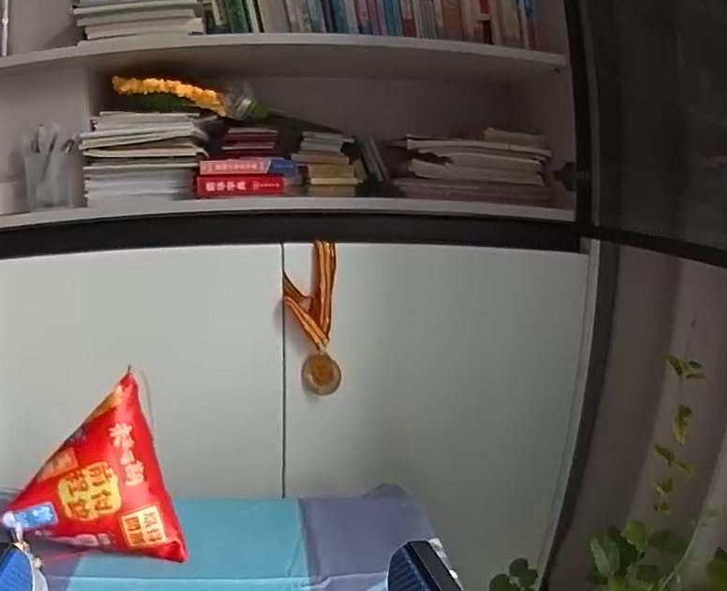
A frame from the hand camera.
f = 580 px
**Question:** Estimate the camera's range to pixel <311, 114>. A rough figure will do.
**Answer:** 1.14 meters

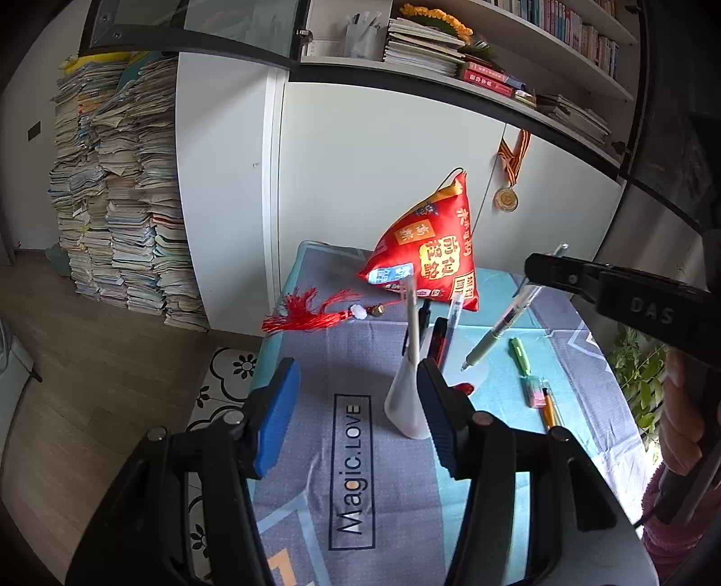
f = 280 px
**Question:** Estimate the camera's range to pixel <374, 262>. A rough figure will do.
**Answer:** 0.34 meters

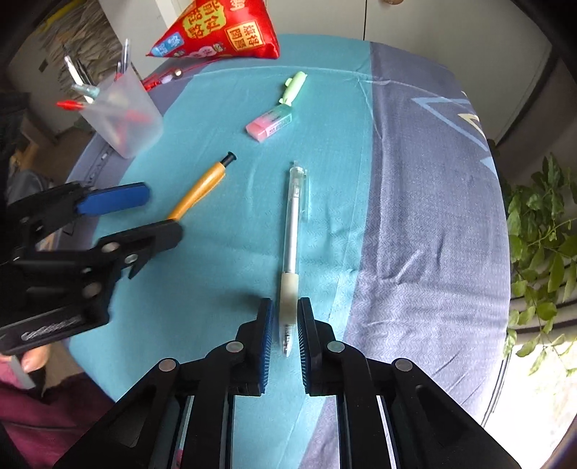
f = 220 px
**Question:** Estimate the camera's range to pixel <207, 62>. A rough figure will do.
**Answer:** 0.26 meters

